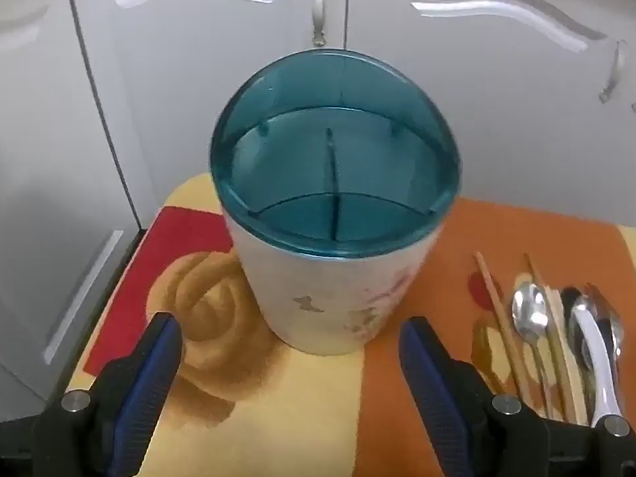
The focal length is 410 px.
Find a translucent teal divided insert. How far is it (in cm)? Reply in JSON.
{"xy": [333, 157], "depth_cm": 22.7}
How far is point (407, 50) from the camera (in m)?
0.520
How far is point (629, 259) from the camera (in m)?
0.287
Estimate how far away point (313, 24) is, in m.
0.520
